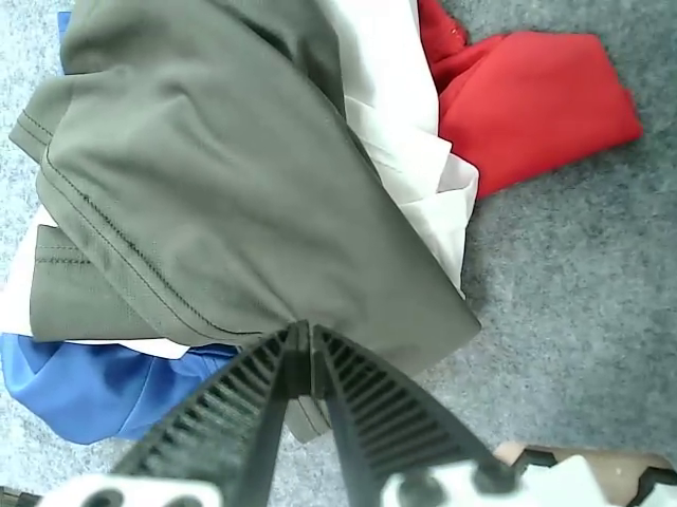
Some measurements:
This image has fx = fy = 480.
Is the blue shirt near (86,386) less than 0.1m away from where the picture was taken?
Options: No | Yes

No

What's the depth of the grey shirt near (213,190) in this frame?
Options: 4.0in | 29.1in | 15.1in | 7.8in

7.8in

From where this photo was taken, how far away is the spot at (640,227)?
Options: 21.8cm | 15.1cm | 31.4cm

21.8cm

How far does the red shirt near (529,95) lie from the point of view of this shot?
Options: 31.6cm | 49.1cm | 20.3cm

20.3cm

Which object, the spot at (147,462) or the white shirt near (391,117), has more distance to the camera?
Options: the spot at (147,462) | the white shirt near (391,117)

the white shirt near (391,117)

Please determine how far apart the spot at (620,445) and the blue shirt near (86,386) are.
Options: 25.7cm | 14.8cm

25.7cm

